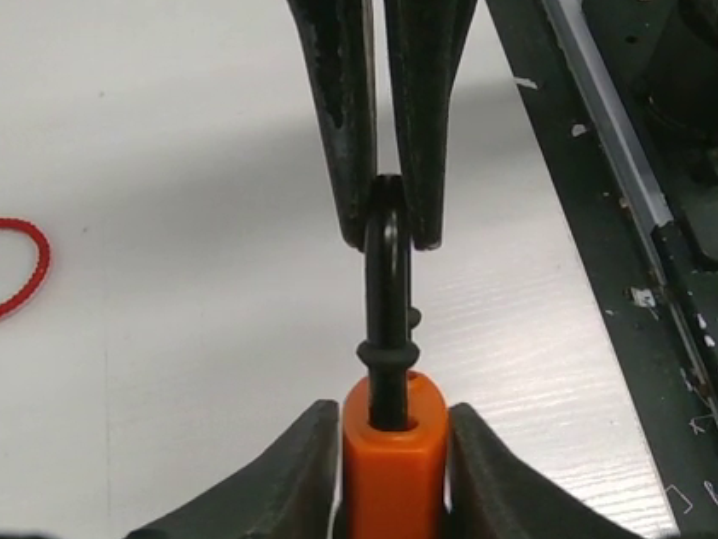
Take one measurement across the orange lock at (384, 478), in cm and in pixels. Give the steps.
Real size ≈ 1.7 cm
Edge pixels: (343, 478), (444, 478)
Size in pixels = 444 − 343 = 101 px
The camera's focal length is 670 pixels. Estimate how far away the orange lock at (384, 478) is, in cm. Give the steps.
Distance = focal length × real size / size in pixels = 670 × 1.7 / 101 = 11.3 cm
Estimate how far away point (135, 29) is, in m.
0.406
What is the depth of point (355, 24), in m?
0.091
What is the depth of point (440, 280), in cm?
33.2
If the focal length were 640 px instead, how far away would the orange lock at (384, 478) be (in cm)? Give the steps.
Distance = focal length × real size / size in pixels = 640 × 1.7 / 101 = 10.8 cm
